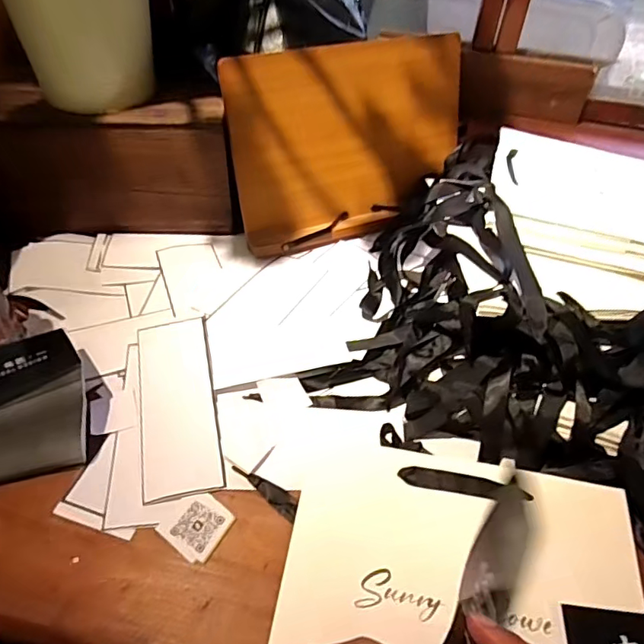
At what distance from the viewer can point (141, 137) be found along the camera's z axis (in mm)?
627

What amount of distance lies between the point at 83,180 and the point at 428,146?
45.7 centimetres

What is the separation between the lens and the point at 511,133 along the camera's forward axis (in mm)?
725

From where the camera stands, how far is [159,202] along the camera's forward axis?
2.220ft

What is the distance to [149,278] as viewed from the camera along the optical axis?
2.122 feet

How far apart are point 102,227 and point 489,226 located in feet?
1.584

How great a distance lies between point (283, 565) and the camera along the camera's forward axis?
0.428m

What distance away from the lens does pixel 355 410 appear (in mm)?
518

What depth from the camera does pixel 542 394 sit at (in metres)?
0.484

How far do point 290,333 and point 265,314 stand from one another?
4.0 centimetres

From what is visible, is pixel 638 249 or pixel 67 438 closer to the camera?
pixel 67 438

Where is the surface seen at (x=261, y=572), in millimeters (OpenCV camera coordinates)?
(-49, 203, 427)

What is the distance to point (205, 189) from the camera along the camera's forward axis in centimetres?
67.2

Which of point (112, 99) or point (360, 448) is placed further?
point (112, 99)

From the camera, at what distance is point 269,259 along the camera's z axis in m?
0.677

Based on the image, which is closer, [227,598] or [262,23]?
[227,598]

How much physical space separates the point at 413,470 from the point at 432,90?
19.46 inches

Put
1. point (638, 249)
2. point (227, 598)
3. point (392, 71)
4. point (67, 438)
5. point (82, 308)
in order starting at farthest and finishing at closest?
1. point (392, 71)
2. point (82, 308)
3. point (638, 249)
4. point (67, 438)
5. point (227, 598)

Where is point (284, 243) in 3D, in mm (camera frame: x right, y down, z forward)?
(-49, -101, 683)

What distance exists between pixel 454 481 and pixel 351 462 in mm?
92

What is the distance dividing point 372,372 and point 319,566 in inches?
8.11

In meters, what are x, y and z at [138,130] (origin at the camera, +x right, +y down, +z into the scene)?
(-0.215, -0.225, 0.621)

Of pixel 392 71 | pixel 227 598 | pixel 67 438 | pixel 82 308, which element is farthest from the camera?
pixel 392 71
